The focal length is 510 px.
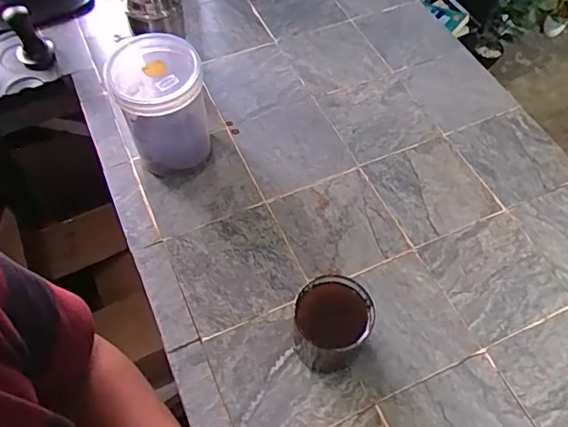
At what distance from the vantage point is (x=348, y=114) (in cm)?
81.5

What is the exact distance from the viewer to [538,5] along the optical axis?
2140 mm

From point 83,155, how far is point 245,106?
0.56 meters

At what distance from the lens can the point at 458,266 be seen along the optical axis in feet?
2.19

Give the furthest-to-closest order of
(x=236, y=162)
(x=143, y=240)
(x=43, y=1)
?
1. (x=43, y=1)
2. (x=236, y=162)
3. (x=143, y=240)

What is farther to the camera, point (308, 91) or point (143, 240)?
point (308, 91)

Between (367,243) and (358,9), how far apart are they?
0.52 metres

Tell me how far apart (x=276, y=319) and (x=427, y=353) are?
0.18 meters

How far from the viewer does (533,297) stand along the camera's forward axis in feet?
2.11

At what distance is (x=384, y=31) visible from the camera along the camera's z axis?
0.93m

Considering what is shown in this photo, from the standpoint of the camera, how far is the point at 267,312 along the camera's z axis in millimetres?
627

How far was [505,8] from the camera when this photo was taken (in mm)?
2124

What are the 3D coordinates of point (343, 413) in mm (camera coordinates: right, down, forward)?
(66, 221, 565)

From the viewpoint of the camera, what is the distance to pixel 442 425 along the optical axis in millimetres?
558

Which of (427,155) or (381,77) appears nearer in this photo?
(427,155)

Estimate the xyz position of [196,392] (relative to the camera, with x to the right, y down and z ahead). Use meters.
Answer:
(-0.098, 0.201, 0.574)

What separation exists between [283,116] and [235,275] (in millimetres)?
284

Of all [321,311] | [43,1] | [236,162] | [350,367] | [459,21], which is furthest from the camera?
[459,21]

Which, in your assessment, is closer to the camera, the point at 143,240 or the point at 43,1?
the point at 143,240

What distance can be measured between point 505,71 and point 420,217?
82.99 inches

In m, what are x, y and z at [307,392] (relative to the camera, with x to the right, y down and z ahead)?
(0.027, 0.202, 0.576)

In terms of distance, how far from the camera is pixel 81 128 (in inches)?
46.04

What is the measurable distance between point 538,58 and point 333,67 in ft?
6.65
